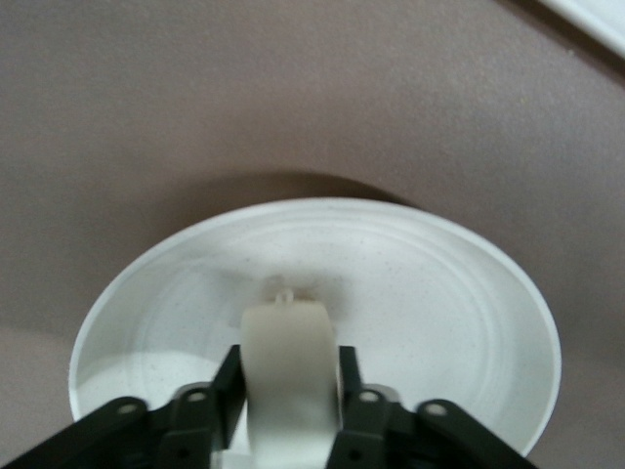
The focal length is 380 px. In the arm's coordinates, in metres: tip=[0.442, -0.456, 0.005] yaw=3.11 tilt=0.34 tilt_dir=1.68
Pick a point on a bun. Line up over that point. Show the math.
Bun: pixel (289, 376)
Where the gripper would land: (291, 381)
Error right in the picture ≈ 0.000 m
Error up in the picture ≈ 0.027 m
Picture right, in the arm's axes = (cos(yaw), sin(yaw)) = (cos(3.11), sin(3.11)) = (-1.000, 0.032)
Picture up, in the arm's axes = (-sin(yaw), cos(yaw)) = (-0.032, -1.000)
Move = error right × picture right + error up × picture up = 0.000 × (-1.000, 0.032) + 0.027 × (-0.032, -1.000) = (-0.001, -0.027) m
New position = tip + move = (0.442, -0.456) + (-0.001, -0.027) = (0.441, -0.483) m
Length of the move = √((-0.001)² + (-0.027)²) = 0.027 m
Lined up before moving (within 0.02 m)? 0.027 ≥ 0.02, so no
